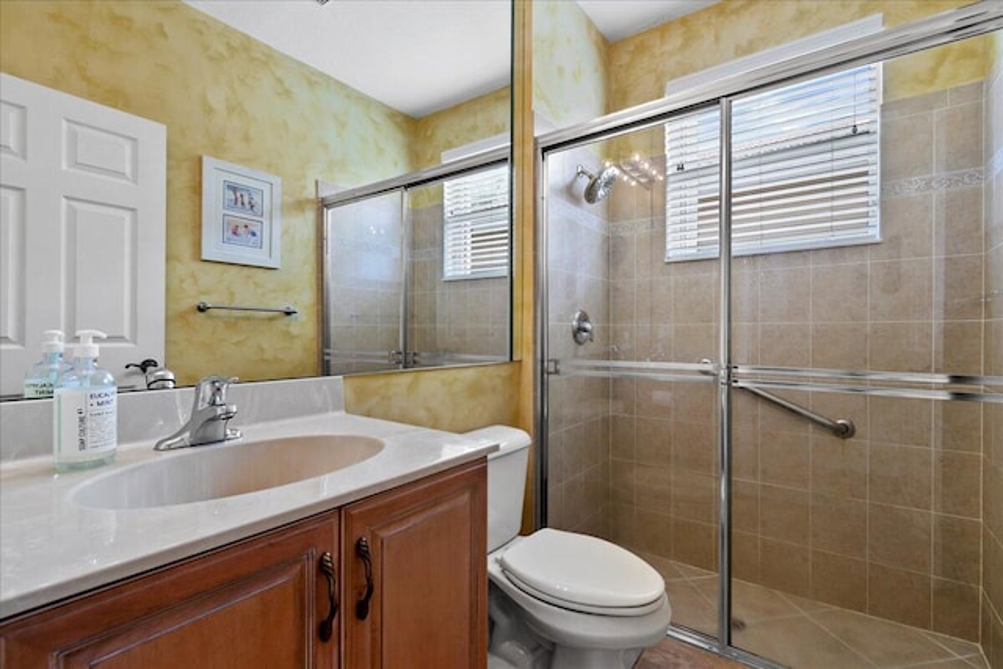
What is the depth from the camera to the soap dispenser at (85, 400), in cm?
73.2
